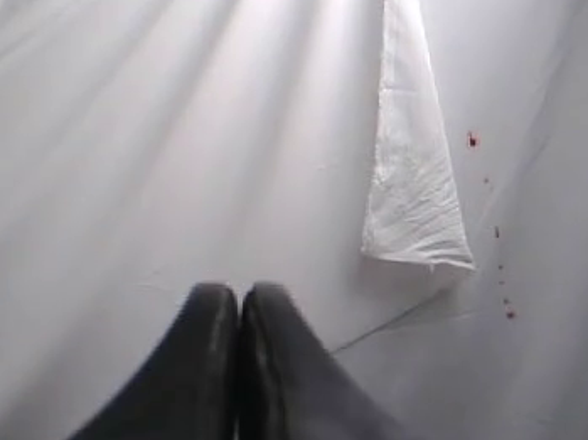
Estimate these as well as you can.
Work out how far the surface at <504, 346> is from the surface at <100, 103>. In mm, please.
roughly 688 mm

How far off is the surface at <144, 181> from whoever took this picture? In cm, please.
The depth is 124.1 cm.

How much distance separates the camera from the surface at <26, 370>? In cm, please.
Roughly 126.3 cm from the viewpoint.

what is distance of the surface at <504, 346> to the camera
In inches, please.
Close to 48.0 in.

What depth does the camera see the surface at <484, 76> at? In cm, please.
Roughly 120.5 cm.

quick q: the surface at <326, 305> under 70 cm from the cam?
No

